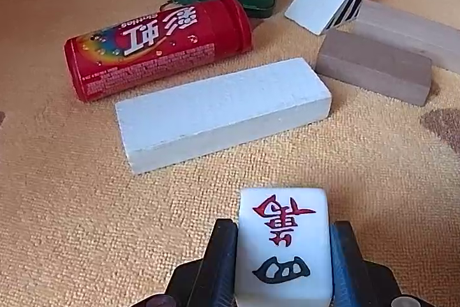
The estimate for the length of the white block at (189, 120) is 0.088 m.
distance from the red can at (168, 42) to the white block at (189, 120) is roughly 0.045 m
